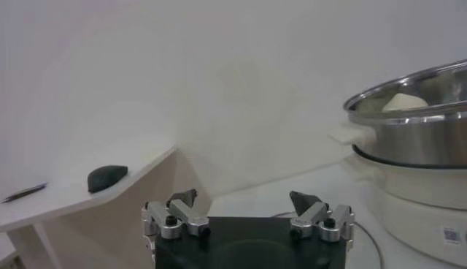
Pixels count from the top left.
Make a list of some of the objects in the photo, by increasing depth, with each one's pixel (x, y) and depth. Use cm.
1. white electric steamer pot: [415, 158]; 30.0 cm
2. dark green object: [101, 178]; 51.8 cm
3. white shelf: [332, 183]; 61.8 cm
4. white shelf: [66, 192]; 64.1 cm
5. black pen: [25, 192]; 86.6 cm

